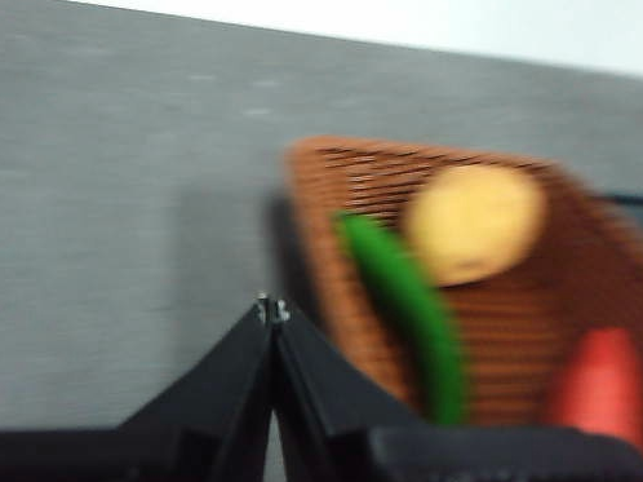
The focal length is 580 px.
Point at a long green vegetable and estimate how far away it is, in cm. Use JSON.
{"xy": [413, 319], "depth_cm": 27.6}
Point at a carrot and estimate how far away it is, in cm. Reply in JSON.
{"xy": [606, 384], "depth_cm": 26.6}
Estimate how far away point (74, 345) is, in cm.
27.3
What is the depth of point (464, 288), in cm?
34.3
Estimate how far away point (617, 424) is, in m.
0.253
